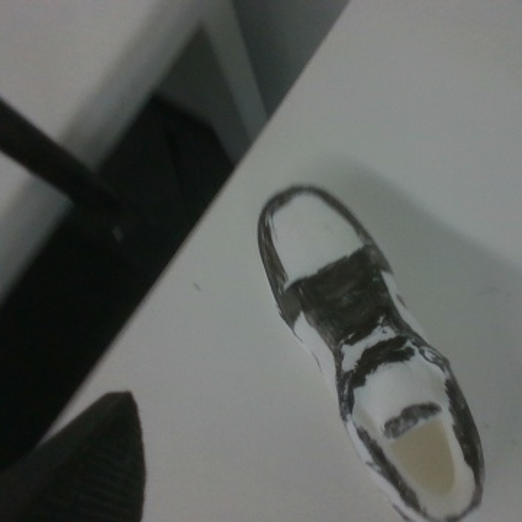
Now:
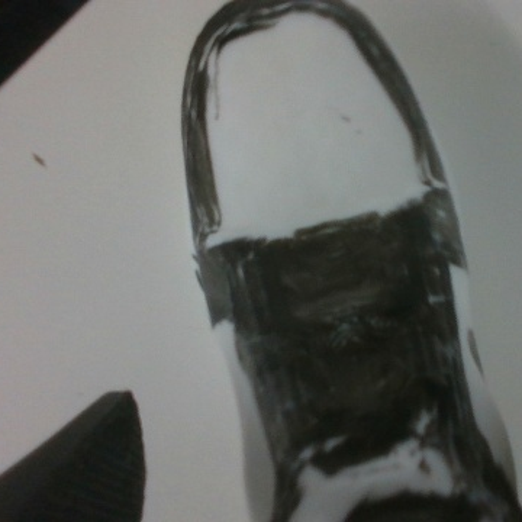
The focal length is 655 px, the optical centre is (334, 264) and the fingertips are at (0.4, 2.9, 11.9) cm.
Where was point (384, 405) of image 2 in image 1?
[366, 319]
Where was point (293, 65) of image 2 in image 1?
[301, 212]
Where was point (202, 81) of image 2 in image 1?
[267, 228]
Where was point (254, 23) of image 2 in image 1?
[283, 203]
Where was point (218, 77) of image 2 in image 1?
[273, 225]
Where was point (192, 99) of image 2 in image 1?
[264, 236]
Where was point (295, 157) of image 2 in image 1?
[309, 241]
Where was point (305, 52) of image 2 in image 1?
[305, 207]
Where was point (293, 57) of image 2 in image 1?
[300, 209]
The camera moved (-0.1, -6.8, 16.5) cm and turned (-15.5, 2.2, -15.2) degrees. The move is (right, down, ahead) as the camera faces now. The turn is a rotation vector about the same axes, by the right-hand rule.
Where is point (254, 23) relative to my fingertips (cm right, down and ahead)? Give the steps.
Match in image 1: (283, 203)
Lens distortion: too large to triangulate
Depth: about 10.5 cm
Right of the camera = (x - centre x) * depth / focal length = (254 - 334) * 10.5 / 655 = -1.3 cm
Down from the camera = (y - centre y) * depth / focal length = (23 - 264) * 10.5 / 655 = -3.9 cm
From the fingertips = (right, down, depth) - fingertips = (-1.3, -3.9, 10.5) - (0.4, 2.9, 11.9) = (-1.7, -6.8, -1.4) cm
Between the fingers? no
